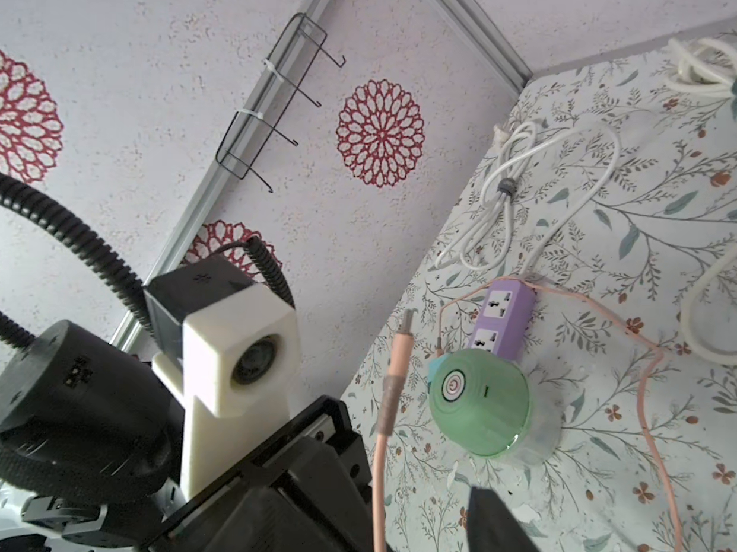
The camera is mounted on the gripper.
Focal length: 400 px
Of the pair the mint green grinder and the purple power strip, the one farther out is the purple power strip.
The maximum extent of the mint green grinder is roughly 0.129 metres.
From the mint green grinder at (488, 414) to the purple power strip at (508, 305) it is 0.169 metres.
